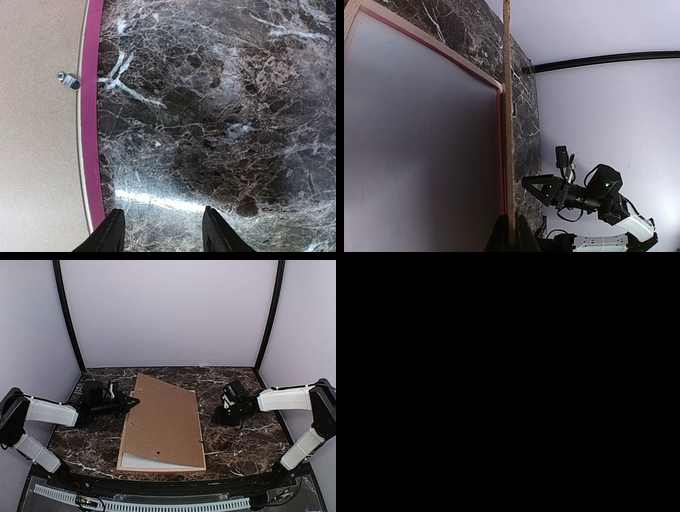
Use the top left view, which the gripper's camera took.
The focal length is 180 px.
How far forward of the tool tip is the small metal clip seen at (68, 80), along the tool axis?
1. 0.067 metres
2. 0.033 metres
1

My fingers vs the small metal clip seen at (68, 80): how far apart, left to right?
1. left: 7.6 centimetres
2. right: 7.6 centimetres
1

